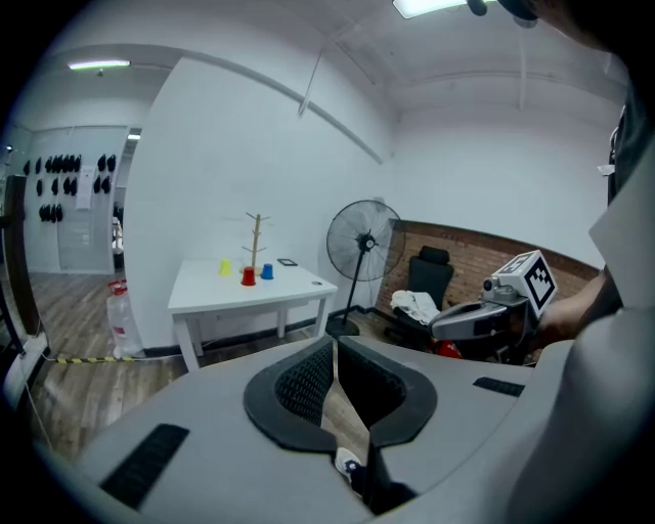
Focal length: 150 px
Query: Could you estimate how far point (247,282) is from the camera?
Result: 0.68 m.
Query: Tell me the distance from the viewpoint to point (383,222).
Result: 1.54 m.
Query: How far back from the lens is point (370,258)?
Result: 1.63 m.
